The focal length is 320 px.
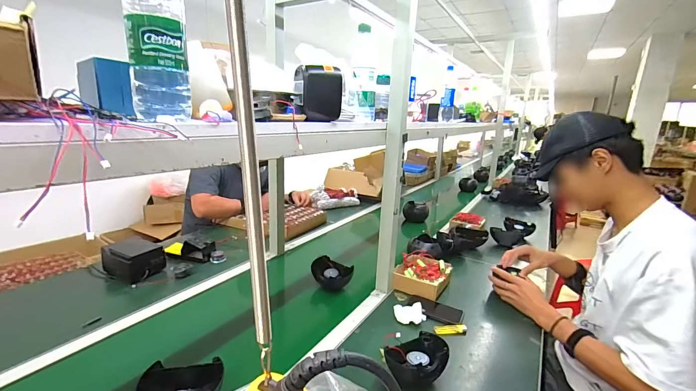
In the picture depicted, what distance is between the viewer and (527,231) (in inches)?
55.15

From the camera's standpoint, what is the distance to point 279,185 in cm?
112.3

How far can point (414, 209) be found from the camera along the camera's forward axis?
1.61 meters

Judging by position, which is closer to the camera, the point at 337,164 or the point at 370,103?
the point at 370,103

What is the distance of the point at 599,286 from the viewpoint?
2.623 ft

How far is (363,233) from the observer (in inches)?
84.47

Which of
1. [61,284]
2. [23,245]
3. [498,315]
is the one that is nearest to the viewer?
[498,315]

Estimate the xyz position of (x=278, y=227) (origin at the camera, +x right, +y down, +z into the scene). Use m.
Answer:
(-0.250, 0.113, 1.157)

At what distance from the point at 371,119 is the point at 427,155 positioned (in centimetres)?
212.9

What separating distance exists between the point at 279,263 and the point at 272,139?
77.0cm

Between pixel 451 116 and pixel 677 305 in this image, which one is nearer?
pixel 677 305

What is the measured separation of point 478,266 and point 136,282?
1.17m

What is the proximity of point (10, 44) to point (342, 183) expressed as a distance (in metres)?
1.81

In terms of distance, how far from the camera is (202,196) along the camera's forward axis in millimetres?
1379

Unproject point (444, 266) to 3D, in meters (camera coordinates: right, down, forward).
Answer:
(0.302, 0.221, 1.008)

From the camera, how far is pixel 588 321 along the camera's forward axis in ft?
2.71

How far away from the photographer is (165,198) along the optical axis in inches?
84.67

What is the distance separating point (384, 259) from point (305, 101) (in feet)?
1.71

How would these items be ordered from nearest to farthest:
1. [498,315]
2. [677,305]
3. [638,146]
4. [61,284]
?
[677,305] → [638,146] → [498,315] → [61,284]

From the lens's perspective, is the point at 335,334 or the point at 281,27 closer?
the point at 335,334

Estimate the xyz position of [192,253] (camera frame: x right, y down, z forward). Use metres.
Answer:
(-0.524, 0.197, 1.089)

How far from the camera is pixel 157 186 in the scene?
2178 millimetres

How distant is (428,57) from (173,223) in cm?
199.1
